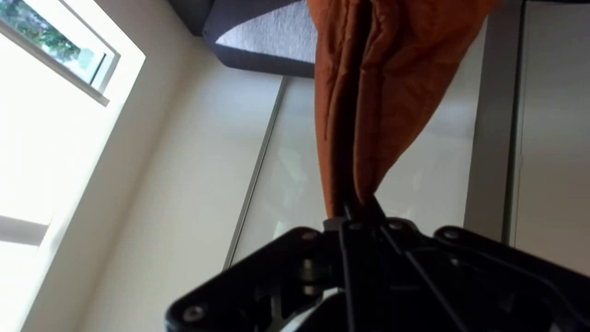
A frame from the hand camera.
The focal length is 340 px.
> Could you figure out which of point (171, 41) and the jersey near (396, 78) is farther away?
point (171, 41)
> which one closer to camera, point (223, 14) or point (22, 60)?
point (22, 60)
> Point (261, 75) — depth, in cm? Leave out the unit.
178
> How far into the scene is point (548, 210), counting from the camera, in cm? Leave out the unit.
140
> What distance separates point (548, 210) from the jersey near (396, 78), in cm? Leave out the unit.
163
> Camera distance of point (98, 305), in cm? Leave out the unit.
157
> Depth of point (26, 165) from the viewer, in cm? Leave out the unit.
126
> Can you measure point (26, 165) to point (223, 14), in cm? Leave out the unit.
97
